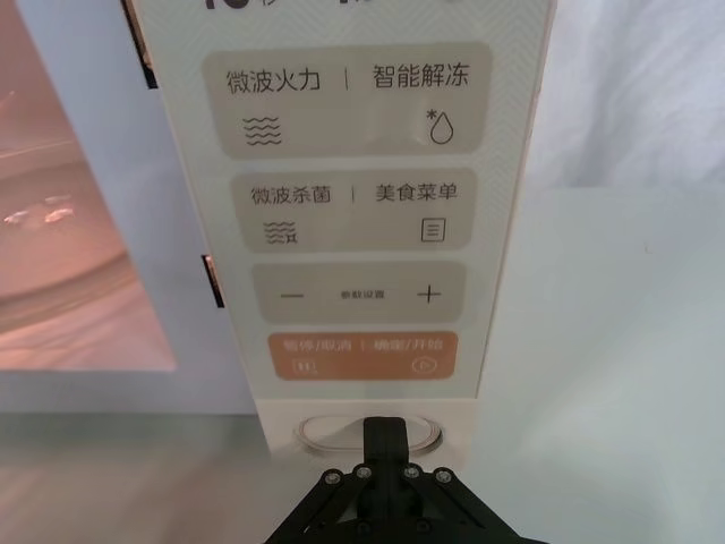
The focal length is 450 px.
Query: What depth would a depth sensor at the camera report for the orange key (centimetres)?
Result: About 14.2 centimetres.
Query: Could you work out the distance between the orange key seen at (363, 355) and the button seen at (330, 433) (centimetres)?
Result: About 4.8 centimetres apart.
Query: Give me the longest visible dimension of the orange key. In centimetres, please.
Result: About 5.9 centimetres.
